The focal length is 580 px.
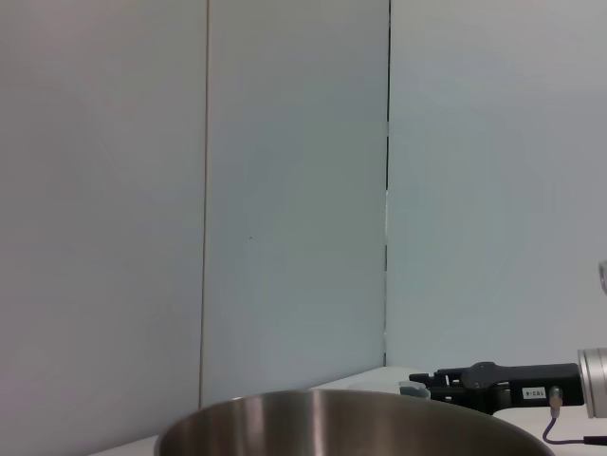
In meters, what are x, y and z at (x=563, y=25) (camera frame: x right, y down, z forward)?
(0.362, -0.279, 0.793)

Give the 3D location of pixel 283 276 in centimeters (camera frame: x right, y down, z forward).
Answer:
(-1.8, 6.1, 75.4)

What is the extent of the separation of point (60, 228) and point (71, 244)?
0.02 m

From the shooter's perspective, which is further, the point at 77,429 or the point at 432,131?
the point at 432,131

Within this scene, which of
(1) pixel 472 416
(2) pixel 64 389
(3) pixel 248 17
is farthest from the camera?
(3) pixel 248 17

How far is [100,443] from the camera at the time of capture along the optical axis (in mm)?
551

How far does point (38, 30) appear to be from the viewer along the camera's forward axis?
495 mm

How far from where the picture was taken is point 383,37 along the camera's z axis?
0.94 m

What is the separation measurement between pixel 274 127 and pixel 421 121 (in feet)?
0.97

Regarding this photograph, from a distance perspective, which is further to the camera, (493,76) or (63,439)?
(493,76)

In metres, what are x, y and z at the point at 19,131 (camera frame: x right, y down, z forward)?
(-0.231, -0.082, 0.485)

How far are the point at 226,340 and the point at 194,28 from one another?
1.152ft

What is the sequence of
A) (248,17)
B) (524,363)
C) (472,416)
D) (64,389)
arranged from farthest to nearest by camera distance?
(524,363)
(248,17)
(64,389)
(472,416)

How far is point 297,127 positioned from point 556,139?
0.35 metres

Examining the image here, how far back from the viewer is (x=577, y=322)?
2.524ft

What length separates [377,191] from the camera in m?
0.93

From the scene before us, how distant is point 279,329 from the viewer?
0.75 m

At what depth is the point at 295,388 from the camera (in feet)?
2.52

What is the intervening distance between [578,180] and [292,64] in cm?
40.9

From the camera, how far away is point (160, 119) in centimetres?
59.7

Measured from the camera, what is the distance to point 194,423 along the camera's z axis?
36.2cm

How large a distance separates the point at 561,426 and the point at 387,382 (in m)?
0.24

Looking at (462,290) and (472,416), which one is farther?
(462,290)
